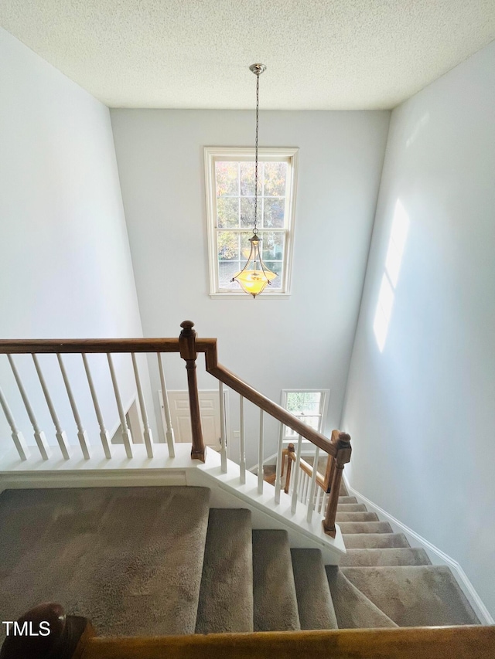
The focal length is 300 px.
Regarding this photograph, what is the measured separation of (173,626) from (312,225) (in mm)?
3558

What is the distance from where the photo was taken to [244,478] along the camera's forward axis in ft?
5.40

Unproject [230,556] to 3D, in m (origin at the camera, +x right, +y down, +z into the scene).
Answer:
(-0.08, 1.11, 1.44)

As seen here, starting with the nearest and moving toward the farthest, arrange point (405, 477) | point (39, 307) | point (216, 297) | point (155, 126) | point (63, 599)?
point (63, 599), point (39, 307), point (405, 477), point (155, 126), point (216, 297)

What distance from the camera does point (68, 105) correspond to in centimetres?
234

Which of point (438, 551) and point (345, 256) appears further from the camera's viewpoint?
point (345, 256)

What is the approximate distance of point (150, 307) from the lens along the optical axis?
12.9ft

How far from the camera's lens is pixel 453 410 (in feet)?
6.56

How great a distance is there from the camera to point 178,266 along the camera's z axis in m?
3.75

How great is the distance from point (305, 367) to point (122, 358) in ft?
8.17

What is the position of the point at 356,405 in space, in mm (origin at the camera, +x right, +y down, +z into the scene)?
(1470, 1018, 3982)

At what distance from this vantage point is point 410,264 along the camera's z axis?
105 inches

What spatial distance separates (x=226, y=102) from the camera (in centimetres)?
289

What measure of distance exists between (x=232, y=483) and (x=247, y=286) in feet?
5.24

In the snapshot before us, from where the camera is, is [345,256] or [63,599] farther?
[345,256]

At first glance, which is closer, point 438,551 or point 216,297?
point 438,551

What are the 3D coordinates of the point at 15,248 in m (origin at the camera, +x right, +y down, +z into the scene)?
(-1.42, -0.49, 1.81)

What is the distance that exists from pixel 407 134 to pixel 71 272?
3.23 meters

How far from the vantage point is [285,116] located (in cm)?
314

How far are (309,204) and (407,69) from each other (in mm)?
1422

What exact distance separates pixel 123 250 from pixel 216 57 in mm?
2102

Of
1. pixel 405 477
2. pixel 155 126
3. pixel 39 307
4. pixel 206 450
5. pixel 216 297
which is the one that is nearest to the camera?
pixel 206 450

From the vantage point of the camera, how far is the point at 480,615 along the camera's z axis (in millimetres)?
1666
